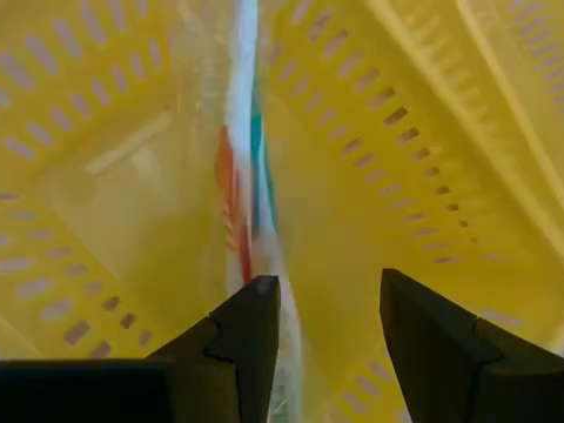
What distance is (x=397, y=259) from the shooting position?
0.542 ft

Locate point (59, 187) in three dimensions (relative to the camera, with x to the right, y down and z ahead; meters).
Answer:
(-0.077, -0.008, 0.133)

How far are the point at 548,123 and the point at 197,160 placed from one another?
0.636 ft

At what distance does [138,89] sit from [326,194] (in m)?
0.083

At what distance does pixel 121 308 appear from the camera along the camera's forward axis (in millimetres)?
135

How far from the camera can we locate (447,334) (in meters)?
0.067

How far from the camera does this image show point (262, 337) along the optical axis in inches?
3.06

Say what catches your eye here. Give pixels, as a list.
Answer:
- clear-wrapped white toothbrush [246,176]

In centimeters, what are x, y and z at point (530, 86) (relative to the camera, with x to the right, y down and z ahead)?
(14.0, -7.0, 20.9)

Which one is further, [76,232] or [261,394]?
[76,232]

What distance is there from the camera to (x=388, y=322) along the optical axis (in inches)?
3.80

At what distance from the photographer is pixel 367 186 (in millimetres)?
162

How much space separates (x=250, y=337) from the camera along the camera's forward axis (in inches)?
2.68

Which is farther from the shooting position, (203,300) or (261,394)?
(203,300)

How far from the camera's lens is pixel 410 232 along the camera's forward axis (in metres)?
0.161

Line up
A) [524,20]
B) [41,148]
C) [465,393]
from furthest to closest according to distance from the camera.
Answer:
[524,20] → [41,148] → [465,393]

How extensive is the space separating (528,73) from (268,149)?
16.3 centimetres

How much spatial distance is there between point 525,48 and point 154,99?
201 millimetres
